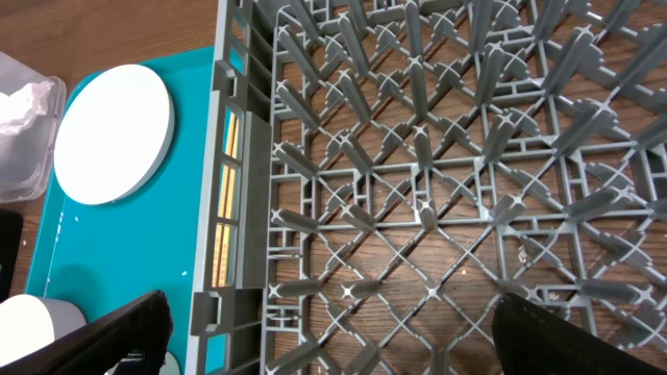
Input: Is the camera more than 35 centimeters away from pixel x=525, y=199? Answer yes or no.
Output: No.
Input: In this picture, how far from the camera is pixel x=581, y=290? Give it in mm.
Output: Roughly 237 millimeters.
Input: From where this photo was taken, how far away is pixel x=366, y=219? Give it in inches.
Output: About 10.8 inches from the camera.
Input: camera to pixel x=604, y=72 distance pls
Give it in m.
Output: Roughly 0.269 meters from the viewpoint.
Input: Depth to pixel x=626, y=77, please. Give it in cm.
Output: Its depth is about 25.7 centimeters.
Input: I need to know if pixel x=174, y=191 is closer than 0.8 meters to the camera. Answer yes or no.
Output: Yes.
